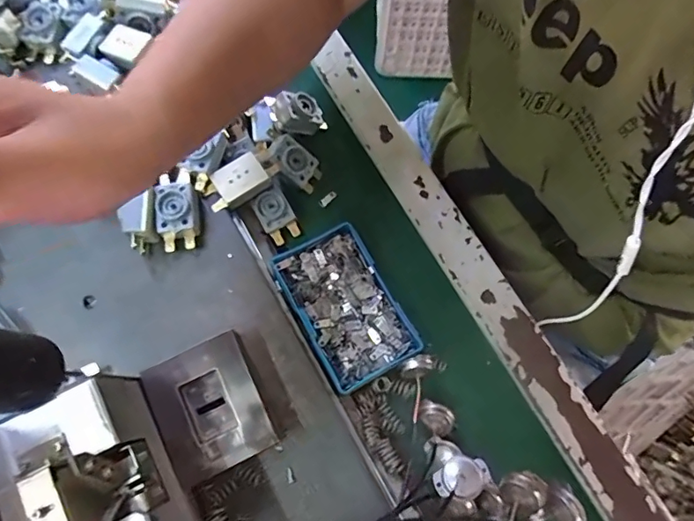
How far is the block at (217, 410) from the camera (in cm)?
32.8
